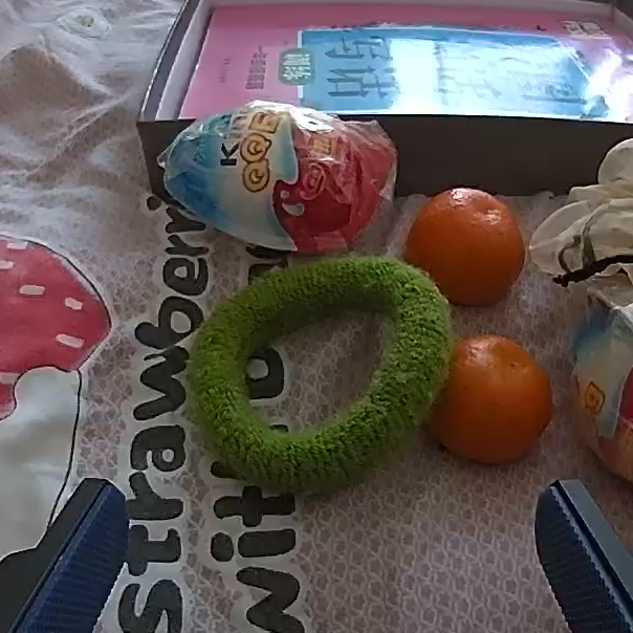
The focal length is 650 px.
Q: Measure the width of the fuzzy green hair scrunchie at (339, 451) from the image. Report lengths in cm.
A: 7.5 cm
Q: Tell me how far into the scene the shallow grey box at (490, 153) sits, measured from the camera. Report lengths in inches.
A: 10.0 in
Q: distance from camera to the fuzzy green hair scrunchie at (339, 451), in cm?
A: 15.8 cm
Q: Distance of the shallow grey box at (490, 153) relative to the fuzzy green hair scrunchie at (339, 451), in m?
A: 0.151 m
